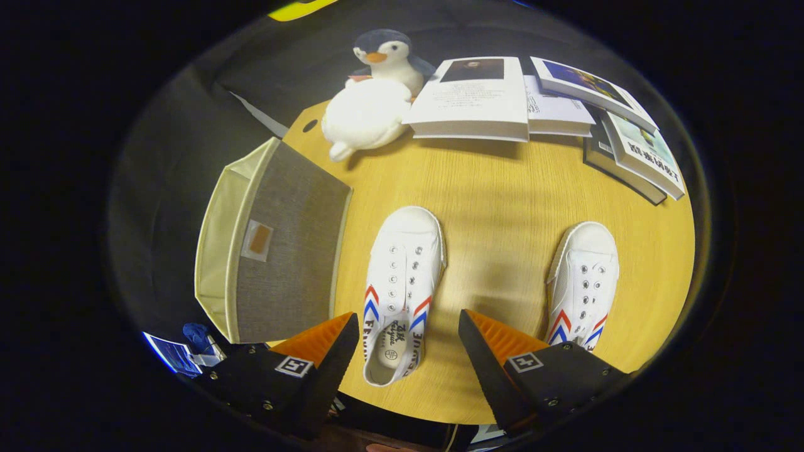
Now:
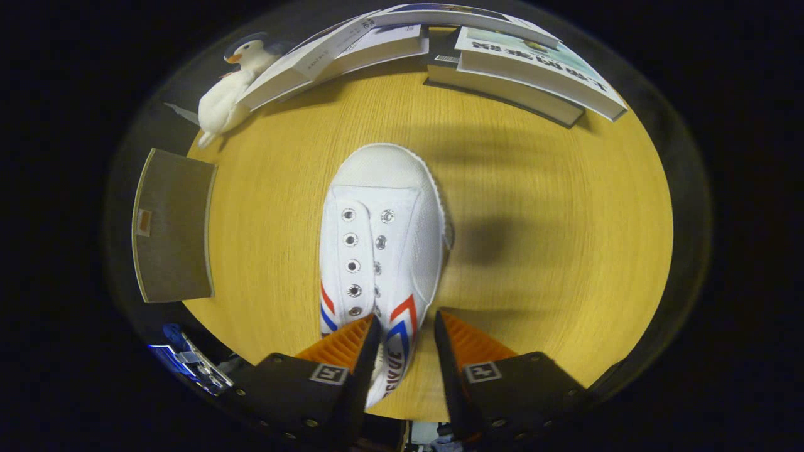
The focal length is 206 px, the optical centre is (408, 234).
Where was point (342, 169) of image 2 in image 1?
[575, 238]
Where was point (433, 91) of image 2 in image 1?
[591, 173]
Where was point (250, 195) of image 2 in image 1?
hidden
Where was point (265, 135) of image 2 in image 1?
[438, 173]
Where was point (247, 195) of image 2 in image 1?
hidden
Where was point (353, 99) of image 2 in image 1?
[537, 164]
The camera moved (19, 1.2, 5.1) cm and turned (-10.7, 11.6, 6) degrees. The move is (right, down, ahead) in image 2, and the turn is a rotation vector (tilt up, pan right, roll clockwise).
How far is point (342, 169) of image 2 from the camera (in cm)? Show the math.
Match in image 1: (575, 238)
Lens distortion: too large to triangulate
Depth by eye ≈ 14.6 cm
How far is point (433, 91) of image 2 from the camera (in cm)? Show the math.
Match in image 1: (591, 173)
Lens distortion: too large to triangulate
Depth by eye ≈ 17.8 cm
